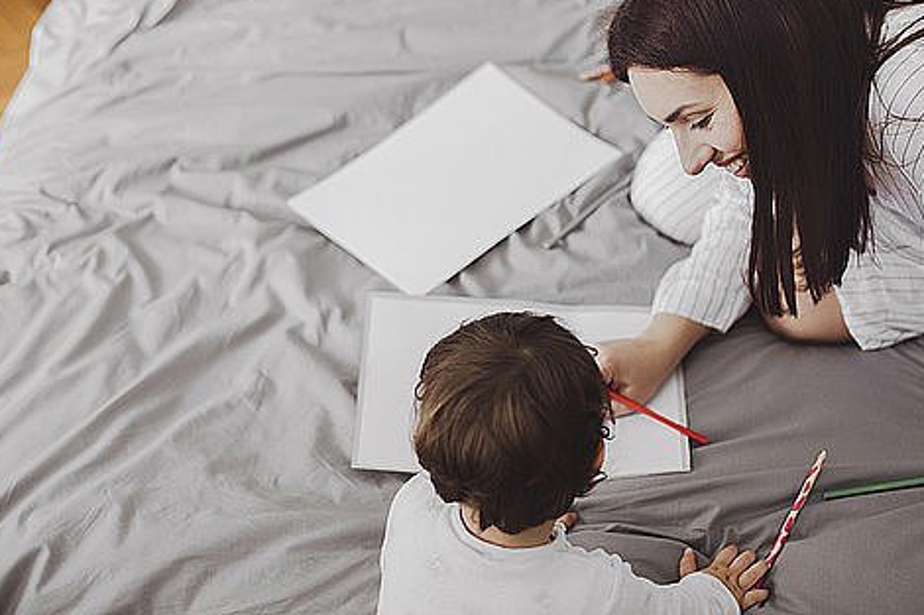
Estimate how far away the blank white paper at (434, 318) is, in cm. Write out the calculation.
Edge pixels: (357, 381), (685, 390)
Real span across the view ≈ 33.1 cm
Span in pixels = √((685 − 357)² + (390 − 381)²) = 328 px
Focal length ≈ 1190 px
Depth = focal length × real span / span in pixels = 1190 × 33.1 / 328 = 120.1 cm
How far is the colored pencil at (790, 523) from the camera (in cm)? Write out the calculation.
Edge pixels: (825, 451), (759, 582)
Real span across the view ≈ 13.3 cm
Span in pixels = √((825 − 759)² + (582 − 451)²) = 147 px
Depth = focal length × real span / span in pixels = 1190 × 13.3 / 147 = 107.7 cm
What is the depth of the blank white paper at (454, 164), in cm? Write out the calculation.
Edge pixels: (289, 205), (619, 152)
Real span across the view ≈ 39.3 cm
Span in pixels = √((619 − 289)² + (205 − 152)²) = 334 px
Depth = focal length × real span / span in pixels = 1190 × 39.3 / 334 = 140.0 cm
